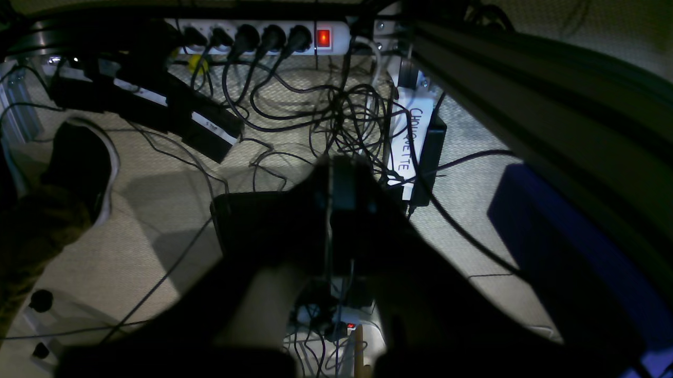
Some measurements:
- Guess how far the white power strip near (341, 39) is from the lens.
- 42.8cm.
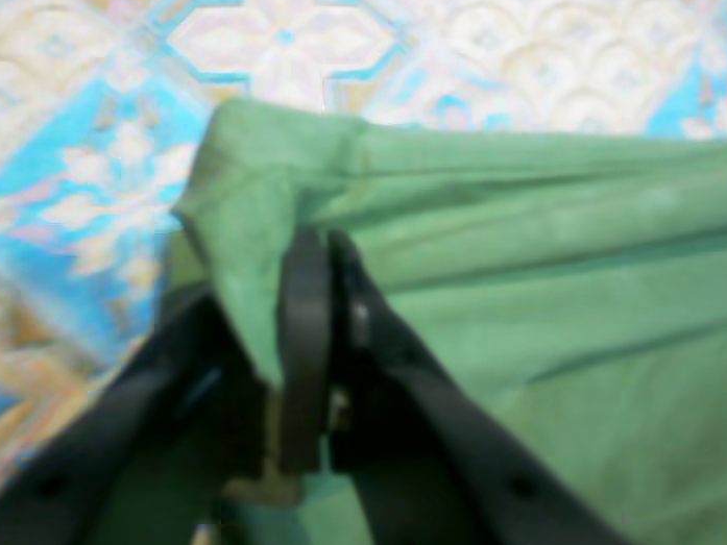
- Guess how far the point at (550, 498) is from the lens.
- 6.3cm.
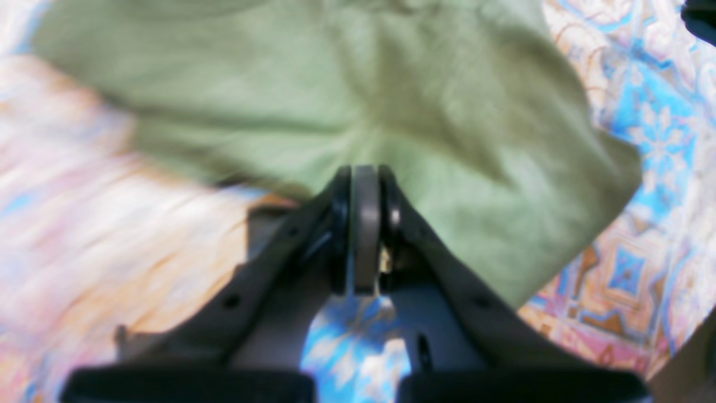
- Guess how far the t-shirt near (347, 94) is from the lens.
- 16.3cm.
